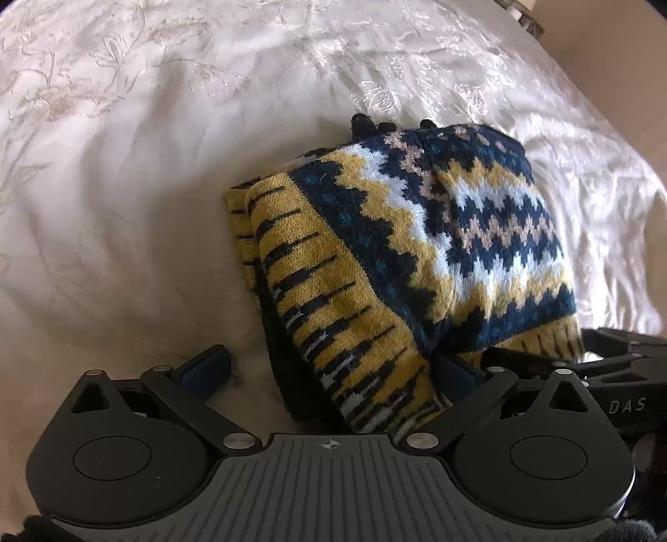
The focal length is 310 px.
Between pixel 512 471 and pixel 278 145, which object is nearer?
pixel 512 471

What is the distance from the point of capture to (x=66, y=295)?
0.098 m

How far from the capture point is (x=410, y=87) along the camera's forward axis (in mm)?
219

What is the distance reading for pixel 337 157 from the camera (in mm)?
132

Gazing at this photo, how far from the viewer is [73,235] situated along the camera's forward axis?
106 millimetres

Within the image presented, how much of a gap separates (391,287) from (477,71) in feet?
0.982

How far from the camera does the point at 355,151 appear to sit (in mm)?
136

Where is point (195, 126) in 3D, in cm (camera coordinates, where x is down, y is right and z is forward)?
(-8.2, -7.2, 13.8)

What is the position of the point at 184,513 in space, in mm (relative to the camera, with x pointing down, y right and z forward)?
(41, -26, 39)

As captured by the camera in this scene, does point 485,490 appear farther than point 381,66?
No

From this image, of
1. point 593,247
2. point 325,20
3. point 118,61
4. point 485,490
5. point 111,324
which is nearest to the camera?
point 485,490

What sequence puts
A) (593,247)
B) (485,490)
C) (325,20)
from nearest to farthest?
(485,490) < (325,20) < (593,247)

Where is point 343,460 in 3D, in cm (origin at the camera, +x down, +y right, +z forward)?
(3.7, 0.2, 5.7)

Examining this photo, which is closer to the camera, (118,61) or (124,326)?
(124,326)

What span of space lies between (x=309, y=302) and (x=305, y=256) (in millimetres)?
17

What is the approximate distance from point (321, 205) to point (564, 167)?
0.323 meters

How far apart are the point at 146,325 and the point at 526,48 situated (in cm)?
88.1

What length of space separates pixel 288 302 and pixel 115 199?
9.7 cm

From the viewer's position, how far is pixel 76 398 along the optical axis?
6.4 cm

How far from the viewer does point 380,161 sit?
13.7 cm

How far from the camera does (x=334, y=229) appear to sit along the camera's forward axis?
0.398 ft

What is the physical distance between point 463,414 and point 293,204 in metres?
0.095

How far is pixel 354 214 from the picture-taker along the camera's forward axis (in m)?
0.125
